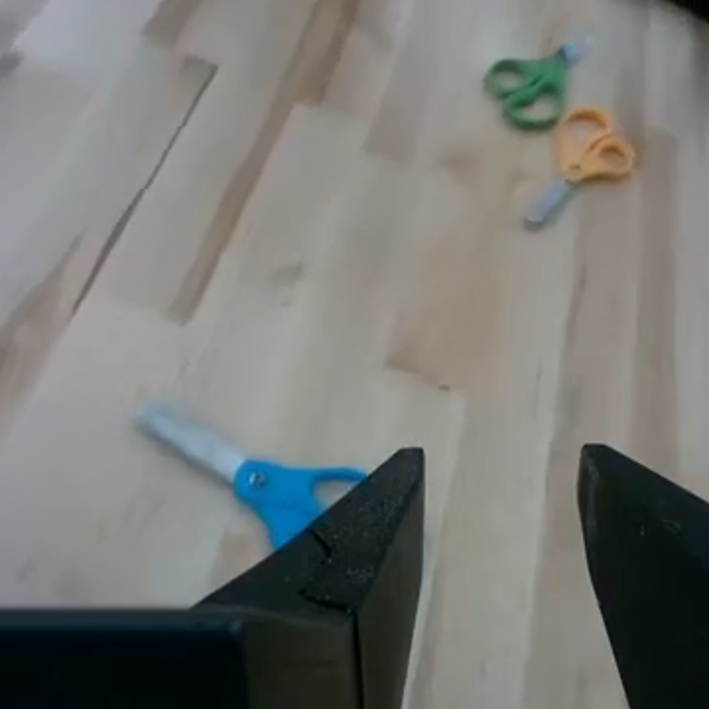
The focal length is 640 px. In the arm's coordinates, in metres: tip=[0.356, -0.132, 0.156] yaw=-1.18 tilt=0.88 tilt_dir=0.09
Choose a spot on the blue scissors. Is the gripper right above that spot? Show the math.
Blue scissors: at (274, 489)
Where the gripper would land: (327, 592)
Error right in the image ≈ -0.026 m
Error up in the image ≈ 0.038 m
Image right, in the arm's axes = (cos(yaw), sin(yaw)) = (cos(-1.18), sin(-1.18)) = (0.381, -0.925)
Image up, in the arm's axes = (-sin(yaw), cos(yaw)) = (0.925, 0.381)
Move = error right * image right + error up * image up = -0.026 * (0.381, -0.925) + 0.038 * (0.925, 0.381) = (0.025, 0.039) m
Target = tip + move = (0.356, -0.132) + (0.025, 0.039) = (0.381, -0.093) m
Distance to move = sqrt(0.025^2 + 0.039^2) = 0.046 m
Lined up (within 0.02 m)? 0.046 >= 0.02, so no
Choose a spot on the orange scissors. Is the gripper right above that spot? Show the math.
Orange scissors: at (593, 150)
Where the gripper would land: (327, 592)
Error right in the image ≈ 0.148 m
Error up in the image ≈ 0.277 m
Image right, in the arm's axes = (cos(yaw), sin(yaw)) = (cos(-1.18), sin(-1.18)) = (0.381, -0.925)
Image up, in the arm's axes = (-sin(yaw), cos(yaw)) = (0.925, 0.381)
Move = error right * image right + error up * image up = 0.148 * (0.381, -0.925) + 0.277 * (0.925, 0.381) = (0.313, -0.031) m
Target = tip + move = (0.356, -0.132) + (0.313, -0.031) = (0.669, -0.163) m
Distance to move = sqrt(0.313^2 + (-0.031)^2) = 0.315 m
Lined up (within 0.02 m)? 0.315 >= 0.02, so no
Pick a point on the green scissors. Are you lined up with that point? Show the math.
Green scissors: at (524, 81)
Where the gripper would land: (327, 592)
Error right in the image ≈ 0.103 m
Error up in the image ≈ 0.325 m
Image right, in the arm's axes = (cos(yaw), sin(yaw)) = (cos(-1.18), sin(-1.18)) = (0.381, -0.925)
Image up, in the arm's axes = (-sin(yaw), cos(yaw)) = (0.925, 0.381)
Move = error right * image right + error up * image up = 0.103 * (0.381, -0.925) + 0.325 * (0.925, 0.381) = (0.340, 0.029) m
Target = tip + move = (0.356, -0.132) + (0.340, 0.029) = (0.696, -0.103) m
Distance to move = sqrt(0.340^2 + 0.029^2) = 0.341 m
Lined up (within 0.02 m)? 0.341 >= 0.02, so no
